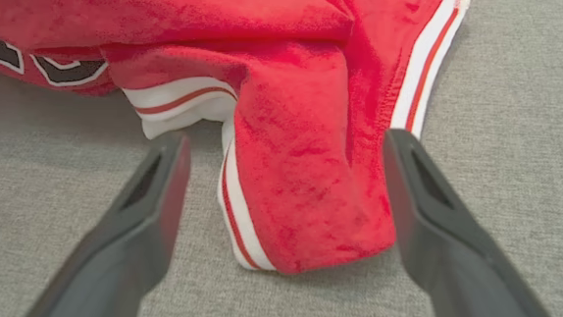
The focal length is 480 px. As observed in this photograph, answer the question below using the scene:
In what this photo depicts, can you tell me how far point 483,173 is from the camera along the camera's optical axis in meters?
0.222

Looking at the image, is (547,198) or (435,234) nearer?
(435,234)

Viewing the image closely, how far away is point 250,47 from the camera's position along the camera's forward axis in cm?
21.2

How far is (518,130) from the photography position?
23.5 centimetres

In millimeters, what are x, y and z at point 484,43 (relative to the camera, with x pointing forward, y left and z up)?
(281, -119, 67)

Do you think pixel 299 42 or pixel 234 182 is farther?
pixel 299 42

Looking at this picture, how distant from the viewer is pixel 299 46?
8.53 inches

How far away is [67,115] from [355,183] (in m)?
0.186

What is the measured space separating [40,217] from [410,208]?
0.686 feet

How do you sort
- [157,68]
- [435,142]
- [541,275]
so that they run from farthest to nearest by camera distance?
1. [435,142]
2. [157,68]
3. [541,275]

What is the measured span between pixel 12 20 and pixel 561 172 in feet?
0.818

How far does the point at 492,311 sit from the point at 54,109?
282 mm

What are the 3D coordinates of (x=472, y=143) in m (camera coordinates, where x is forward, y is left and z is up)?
(0.233, -0.090, 0.007)

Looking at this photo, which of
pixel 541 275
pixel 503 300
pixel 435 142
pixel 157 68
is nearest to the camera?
pixel 503 300

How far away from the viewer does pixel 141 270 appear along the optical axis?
0.082 metres

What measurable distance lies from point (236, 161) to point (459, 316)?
0.132 metres

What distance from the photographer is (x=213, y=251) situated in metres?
0.215

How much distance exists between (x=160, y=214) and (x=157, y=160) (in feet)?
0.046

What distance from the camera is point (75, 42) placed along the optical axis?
21.0 cm

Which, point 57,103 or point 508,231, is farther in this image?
point 57,103

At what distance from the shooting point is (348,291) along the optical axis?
197 mm

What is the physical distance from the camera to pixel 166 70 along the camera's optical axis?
0.214 meters

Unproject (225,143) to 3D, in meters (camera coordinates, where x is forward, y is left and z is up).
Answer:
(0.238, 0.028, 0.007)
